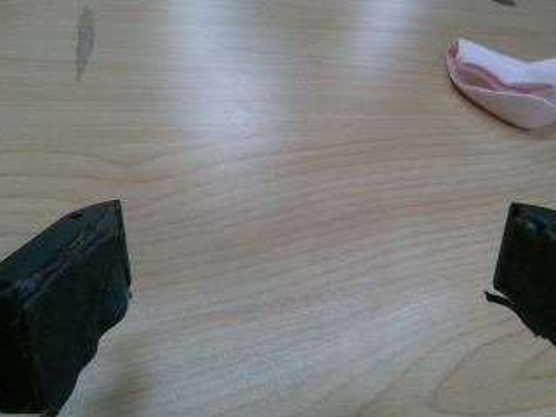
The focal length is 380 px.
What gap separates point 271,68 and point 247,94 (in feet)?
0.124

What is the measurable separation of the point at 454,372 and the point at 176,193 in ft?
0.393

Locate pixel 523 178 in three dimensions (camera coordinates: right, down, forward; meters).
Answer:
(0.138, -0.017, 0.212)

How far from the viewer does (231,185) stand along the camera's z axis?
0.162 m

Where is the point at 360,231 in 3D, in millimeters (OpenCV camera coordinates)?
(35, 10, 159)

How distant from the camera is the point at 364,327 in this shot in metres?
0.130

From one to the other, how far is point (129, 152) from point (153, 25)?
12.6 centimetres

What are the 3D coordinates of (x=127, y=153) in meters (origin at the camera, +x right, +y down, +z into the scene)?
(-0.065, -0.024, 0.162)

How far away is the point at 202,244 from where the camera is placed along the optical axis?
139mm

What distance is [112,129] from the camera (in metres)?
0.170

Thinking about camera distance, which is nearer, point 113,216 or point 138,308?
point 113,216

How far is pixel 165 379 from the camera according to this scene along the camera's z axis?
0.106m

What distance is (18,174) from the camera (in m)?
0.143

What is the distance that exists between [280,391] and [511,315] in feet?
0.318

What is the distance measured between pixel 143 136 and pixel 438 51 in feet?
0.857

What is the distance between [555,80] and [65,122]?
1.033ft

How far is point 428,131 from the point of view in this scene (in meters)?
0.224

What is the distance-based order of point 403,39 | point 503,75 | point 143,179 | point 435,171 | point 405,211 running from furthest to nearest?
point 403,39 > point 503,75 > point 435,171 > point 405,211 > point 143,179

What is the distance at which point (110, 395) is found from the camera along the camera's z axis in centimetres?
10.0

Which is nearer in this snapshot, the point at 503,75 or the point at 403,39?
the point at 503,75

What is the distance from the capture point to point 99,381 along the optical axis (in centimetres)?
10.2

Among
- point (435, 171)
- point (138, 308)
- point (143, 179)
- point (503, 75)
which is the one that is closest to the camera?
point (138, 308)

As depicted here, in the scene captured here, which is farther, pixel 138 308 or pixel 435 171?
pixel 435 171
